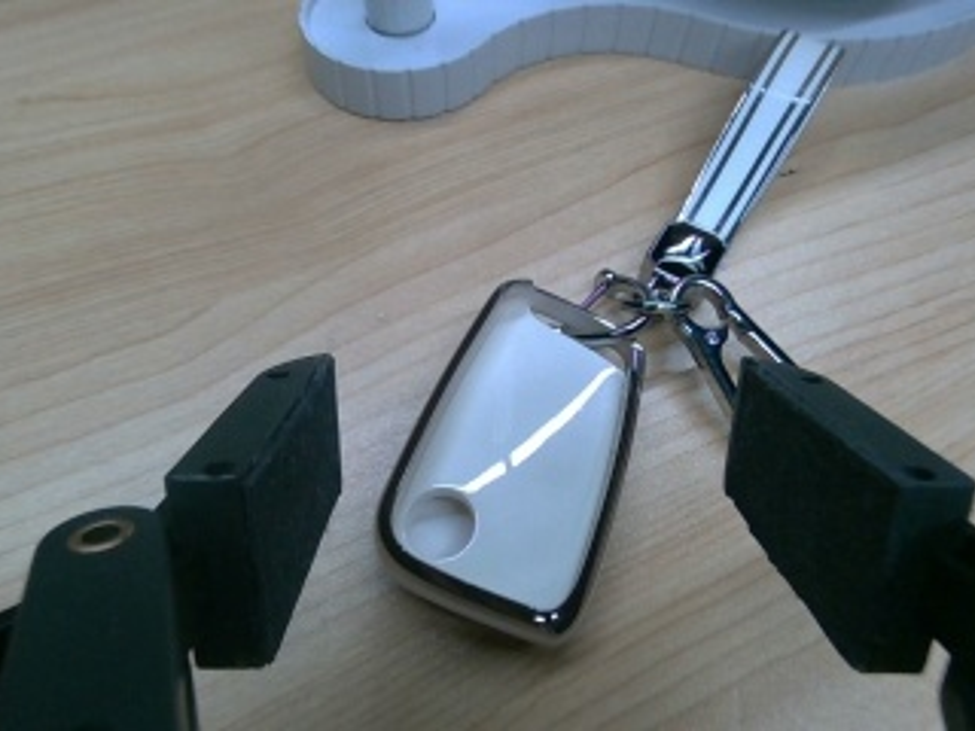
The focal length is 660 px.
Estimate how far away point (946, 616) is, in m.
0.065
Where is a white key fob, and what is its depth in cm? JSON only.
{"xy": [498, 510], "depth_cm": 12.1}
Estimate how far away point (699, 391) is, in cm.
14.6
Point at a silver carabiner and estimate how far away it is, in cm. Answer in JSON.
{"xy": [699, 290], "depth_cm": 15.2}
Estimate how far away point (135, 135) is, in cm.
18.5
